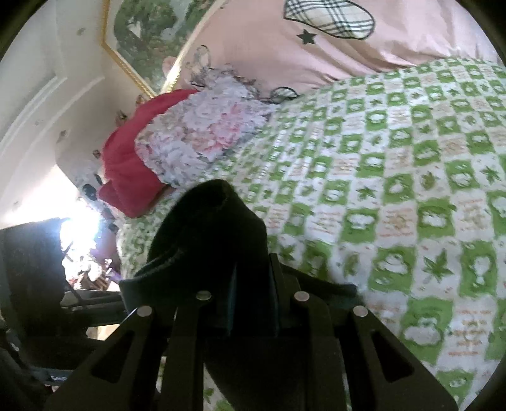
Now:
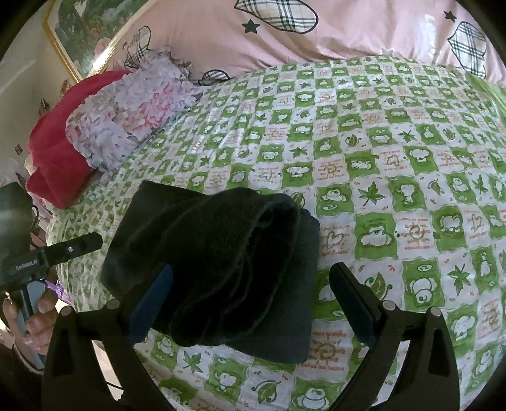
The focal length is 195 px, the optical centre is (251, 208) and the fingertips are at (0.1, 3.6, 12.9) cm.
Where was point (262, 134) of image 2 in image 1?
[328, 166]
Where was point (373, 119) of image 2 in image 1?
[453, 147]
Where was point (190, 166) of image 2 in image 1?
[253, 198]
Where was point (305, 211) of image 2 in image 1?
[349, 284]
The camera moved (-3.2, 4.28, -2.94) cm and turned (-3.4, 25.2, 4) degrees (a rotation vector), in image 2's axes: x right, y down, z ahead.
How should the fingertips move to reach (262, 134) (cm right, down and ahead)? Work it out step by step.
Match in image 1: (328, 166)
Lens distortion: too large to triangulate
Depth by eye: about 30.9 cm
Right of the camera: about 1.8 cm
Down from the camera: about -12.3 cm
From the fingertips = (right, down, depth) - fingertips = (1.8, -12.3, 30.9) - (0.1, 3.6, 12.9) = (1.7, -15.9, 18.0) cm
Would the fingertips close on that exact spot? no
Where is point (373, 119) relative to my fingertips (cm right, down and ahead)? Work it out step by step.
Match in image 1: (453, 147)
Lens distortion: too large to triangulate
Depth by eye: about 22.7 cm
Right of the camera: about 18.3 cm
Down from the camera: about -13.4 cm
From the fingertips = (right, down, depth) - fingertips = (18.3, -13.4, 22.7) - (0.1, 3.6, 12.9) = (18.2, -17.0, 9.8) cm
Would the fingertips close on that exact spot? no
